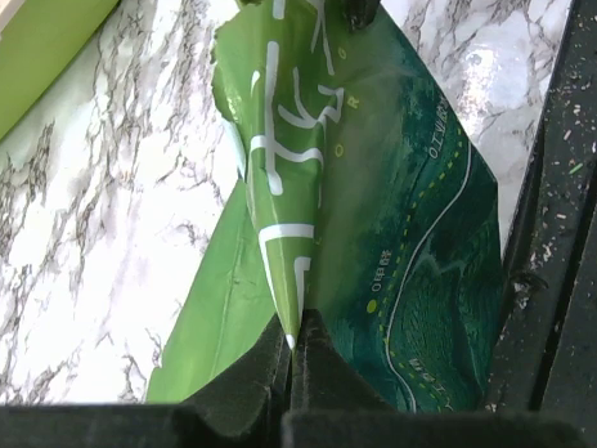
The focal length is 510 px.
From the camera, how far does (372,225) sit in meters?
0.15

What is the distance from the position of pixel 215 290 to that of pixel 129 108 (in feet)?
0.89

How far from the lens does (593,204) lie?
25.9 centimetres

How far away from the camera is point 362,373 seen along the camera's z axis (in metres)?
0.15

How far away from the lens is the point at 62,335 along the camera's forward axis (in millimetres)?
392

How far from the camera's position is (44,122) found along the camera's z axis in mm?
446

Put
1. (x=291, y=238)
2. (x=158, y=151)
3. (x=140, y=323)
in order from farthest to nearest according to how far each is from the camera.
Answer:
(x=158, y=151) > (x=140, y=323) > (x=291, y=238)

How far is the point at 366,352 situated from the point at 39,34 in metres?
0.37

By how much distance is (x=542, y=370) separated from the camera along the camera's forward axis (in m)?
0.25

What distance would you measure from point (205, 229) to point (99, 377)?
136 mm

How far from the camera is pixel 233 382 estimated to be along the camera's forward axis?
0.09 m

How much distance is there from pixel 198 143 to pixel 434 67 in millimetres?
171

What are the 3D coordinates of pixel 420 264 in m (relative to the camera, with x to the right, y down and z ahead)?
(0.043, 0.015, 0.177)

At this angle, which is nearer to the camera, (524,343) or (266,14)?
(266,14)

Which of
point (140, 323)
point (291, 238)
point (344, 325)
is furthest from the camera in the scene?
point (140, 323)

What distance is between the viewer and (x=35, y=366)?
1.304ft

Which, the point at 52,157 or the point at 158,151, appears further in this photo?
the point at 52,157

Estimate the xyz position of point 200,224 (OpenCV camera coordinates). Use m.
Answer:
(-0.069, 0.001, 0.358)

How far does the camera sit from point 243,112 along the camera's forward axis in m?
0.13

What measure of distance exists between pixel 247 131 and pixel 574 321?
0.21 meters

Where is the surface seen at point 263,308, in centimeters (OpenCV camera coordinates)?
(-1.2, 2.8, 16.6)

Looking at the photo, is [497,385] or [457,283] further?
[497,385]

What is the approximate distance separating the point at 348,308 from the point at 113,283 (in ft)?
0.91
